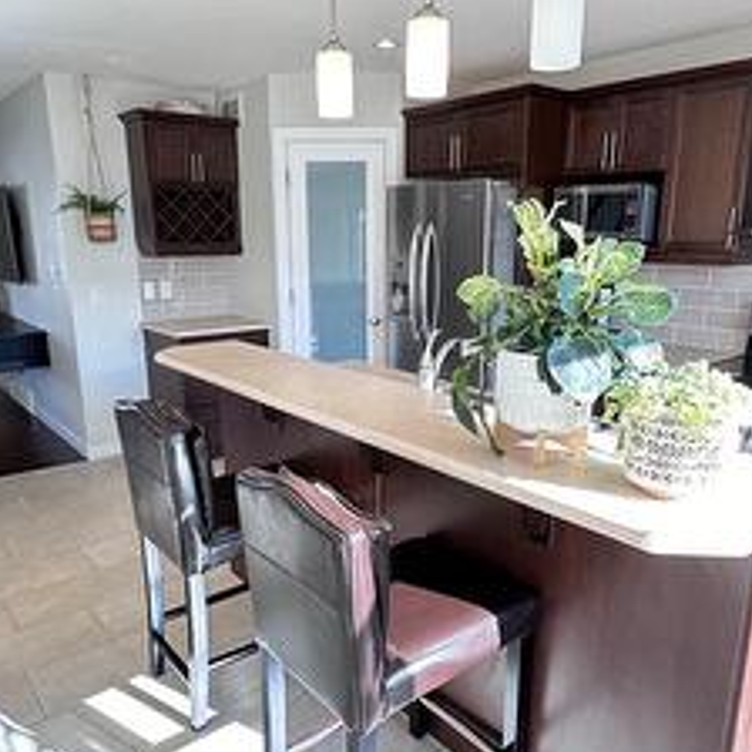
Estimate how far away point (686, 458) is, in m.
1.33
